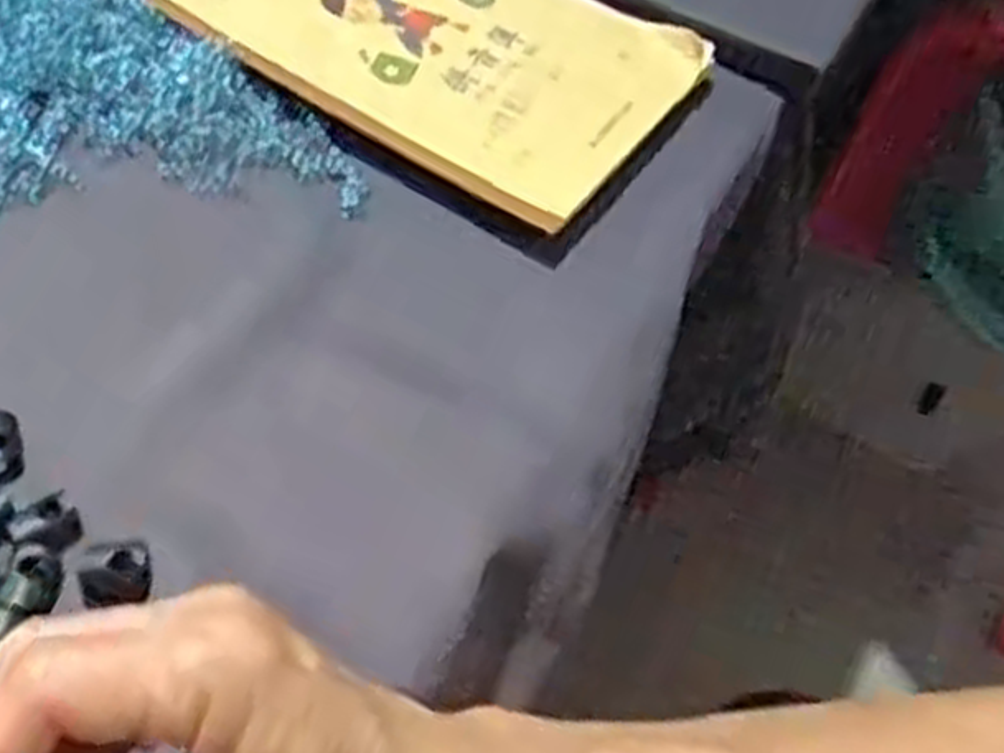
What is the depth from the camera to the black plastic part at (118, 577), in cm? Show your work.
Edges: (74, 573), (153, 573)
Actual size across the view ≈ 2.3 cm
Size in pixels = 153 - 74 = 79 px
Focal length ≈ 1290 px
Depth = focal length * actual size / size in pixels = 1290 * 2.3 / 79 = 37.6 cm
